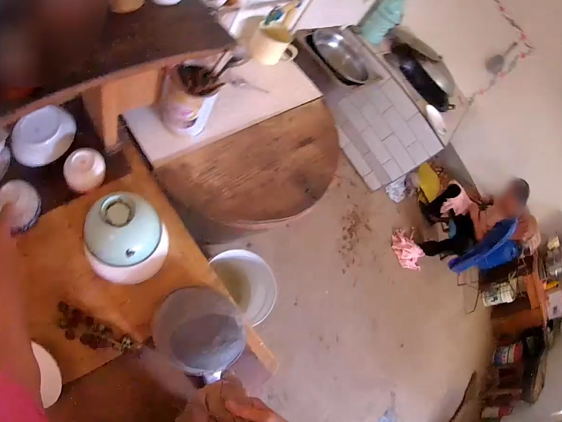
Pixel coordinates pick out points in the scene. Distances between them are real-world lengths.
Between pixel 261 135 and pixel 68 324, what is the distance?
71.1cm

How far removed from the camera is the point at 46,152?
497 millimetres

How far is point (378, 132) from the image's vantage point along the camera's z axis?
158.1cm

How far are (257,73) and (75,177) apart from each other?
67.1 cm

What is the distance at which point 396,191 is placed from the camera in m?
1.97

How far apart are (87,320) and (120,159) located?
38.2 centimetres

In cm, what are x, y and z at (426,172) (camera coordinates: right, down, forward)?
(130.6, -29.0, 232.7)

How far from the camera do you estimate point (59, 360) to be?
0.40 m

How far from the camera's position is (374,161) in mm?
1748

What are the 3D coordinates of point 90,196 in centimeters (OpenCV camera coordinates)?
(-42.5, -2.2, 54.9)

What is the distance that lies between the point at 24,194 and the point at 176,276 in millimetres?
379

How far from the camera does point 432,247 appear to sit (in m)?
1.96

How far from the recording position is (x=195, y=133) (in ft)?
2.30

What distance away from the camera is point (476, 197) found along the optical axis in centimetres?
174.9

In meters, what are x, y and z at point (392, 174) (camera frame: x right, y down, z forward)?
(0.705, -0.209, 1.707)

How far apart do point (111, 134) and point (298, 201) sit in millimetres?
530

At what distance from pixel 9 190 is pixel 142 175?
327 mm

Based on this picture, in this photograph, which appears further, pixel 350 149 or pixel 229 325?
pixel 350 149

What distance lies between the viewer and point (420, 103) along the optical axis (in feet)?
4.46
